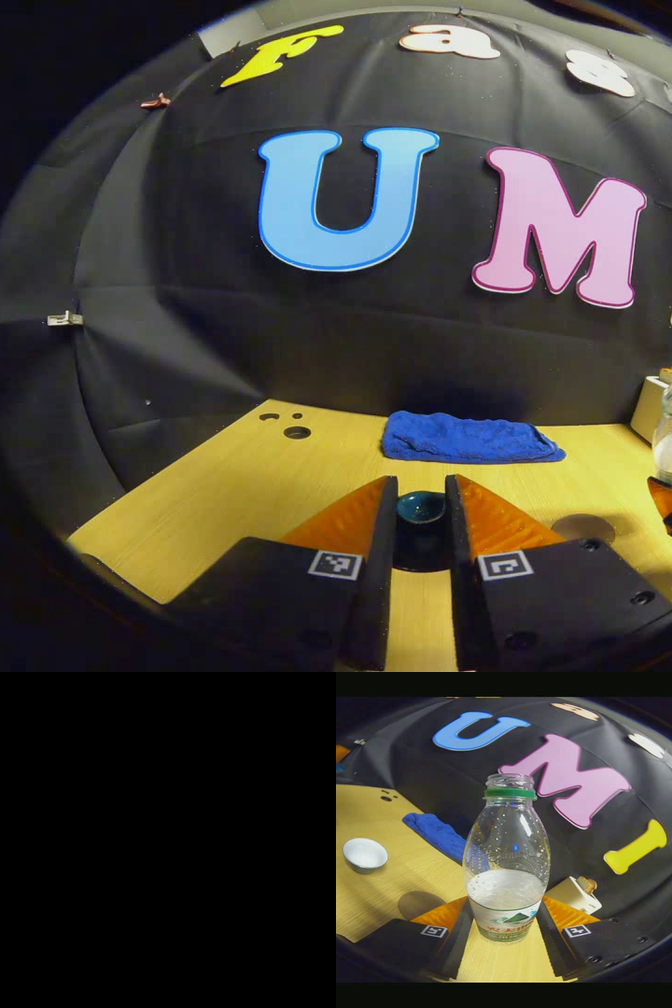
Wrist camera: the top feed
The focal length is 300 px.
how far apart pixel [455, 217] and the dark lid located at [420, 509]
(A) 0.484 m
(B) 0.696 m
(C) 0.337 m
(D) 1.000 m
(A) 0.484 m
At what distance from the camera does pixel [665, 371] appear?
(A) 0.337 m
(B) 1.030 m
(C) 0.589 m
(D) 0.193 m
(A) 0.337 m
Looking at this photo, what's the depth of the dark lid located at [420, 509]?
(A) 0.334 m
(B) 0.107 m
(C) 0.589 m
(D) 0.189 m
(B) 0.107 m
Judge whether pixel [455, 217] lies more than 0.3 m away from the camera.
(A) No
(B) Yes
(B) Yes
